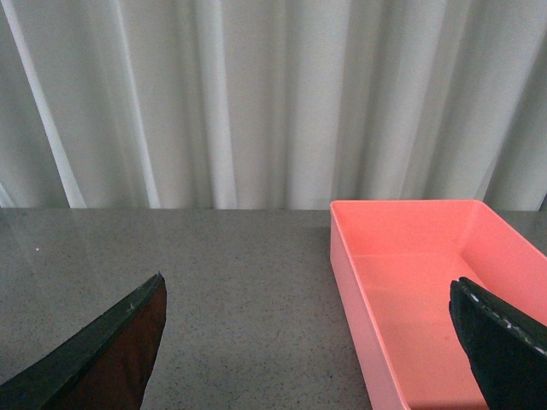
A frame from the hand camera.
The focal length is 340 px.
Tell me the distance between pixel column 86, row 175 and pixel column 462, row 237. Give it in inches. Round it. ~28 inches
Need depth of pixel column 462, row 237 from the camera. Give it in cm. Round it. Around 55 centimeters.
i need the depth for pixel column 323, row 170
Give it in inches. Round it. Pixel column 323, row 170 sits about 26 inches away.
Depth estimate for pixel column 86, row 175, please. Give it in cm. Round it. 67 centimeters, roughly.
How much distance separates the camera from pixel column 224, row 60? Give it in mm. 541 millimeters from the camera.
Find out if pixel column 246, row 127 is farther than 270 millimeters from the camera yes
